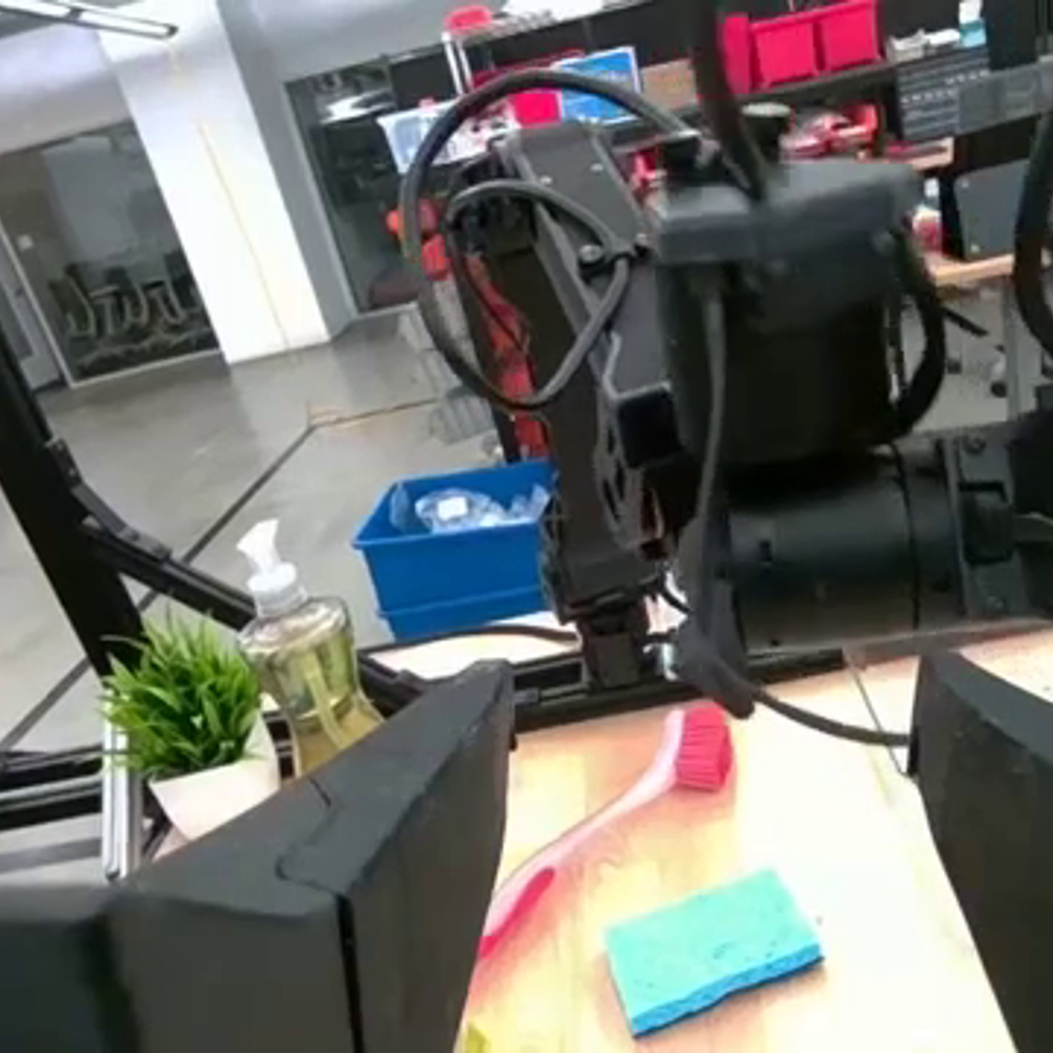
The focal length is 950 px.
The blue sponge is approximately 5 cm in width.
